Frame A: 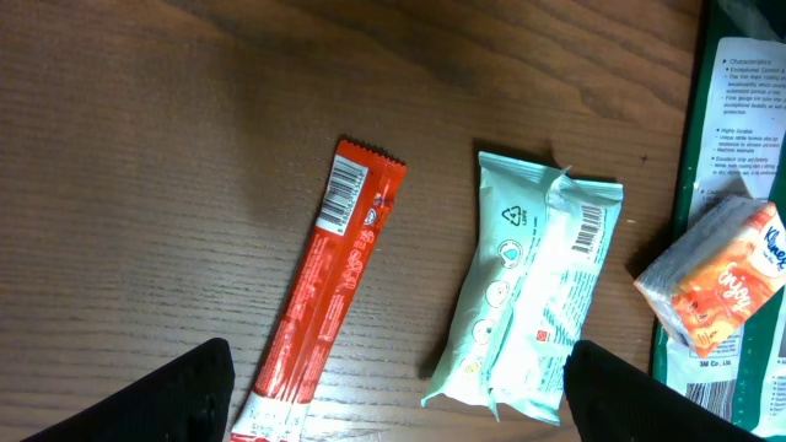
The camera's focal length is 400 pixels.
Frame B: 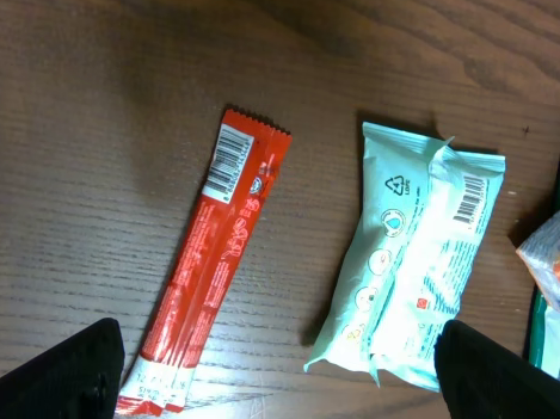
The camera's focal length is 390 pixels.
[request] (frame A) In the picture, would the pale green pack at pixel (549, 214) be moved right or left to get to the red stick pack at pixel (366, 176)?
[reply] left
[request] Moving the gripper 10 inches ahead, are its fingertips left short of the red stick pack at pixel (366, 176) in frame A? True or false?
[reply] false
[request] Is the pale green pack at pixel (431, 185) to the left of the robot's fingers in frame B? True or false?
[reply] false
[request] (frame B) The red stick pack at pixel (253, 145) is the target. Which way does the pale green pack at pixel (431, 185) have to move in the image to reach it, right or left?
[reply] left
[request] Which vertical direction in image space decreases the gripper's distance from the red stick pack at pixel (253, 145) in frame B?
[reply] up
